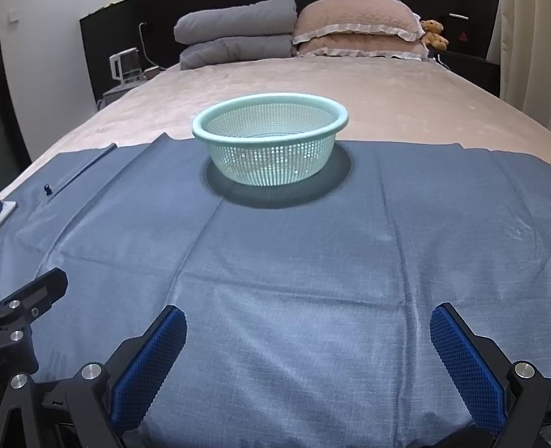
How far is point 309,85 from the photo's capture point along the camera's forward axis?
0.783m

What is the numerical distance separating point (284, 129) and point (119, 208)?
285mm

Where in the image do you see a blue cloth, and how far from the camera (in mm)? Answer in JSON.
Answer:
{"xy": [331, 249], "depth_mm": 283}

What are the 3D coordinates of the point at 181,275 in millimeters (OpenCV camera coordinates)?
(-90, 48, 275)

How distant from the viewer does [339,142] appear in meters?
0.460

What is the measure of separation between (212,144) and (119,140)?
418 mm

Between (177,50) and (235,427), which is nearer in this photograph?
(235,427)

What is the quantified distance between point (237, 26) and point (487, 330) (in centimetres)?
154.3

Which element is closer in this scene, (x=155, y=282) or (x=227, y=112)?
(x=155, y=282)

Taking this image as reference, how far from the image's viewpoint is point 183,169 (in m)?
0.436

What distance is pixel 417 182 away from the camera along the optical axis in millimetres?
355

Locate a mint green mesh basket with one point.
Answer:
[269,146]

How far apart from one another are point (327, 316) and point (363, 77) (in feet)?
2.842

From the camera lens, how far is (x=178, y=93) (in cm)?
90.4

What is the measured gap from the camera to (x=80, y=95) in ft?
5.999

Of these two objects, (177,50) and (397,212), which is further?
(177,50)

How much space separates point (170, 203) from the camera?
371 mm

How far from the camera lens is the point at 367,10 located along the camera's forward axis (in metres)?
1.173

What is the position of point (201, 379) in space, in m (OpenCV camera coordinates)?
(-0.058, 0.116, 0.200)
